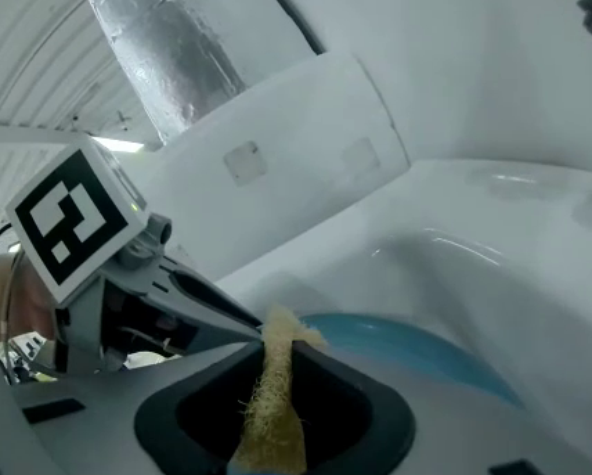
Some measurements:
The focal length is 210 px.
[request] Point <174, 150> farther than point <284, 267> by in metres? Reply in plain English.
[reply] The gap is 0.045 m.
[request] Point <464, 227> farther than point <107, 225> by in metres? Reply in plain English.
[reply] The gap is 0.068 m.
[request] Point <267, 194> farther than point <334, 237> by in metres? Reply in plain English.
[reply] The gap is 0.080 m.
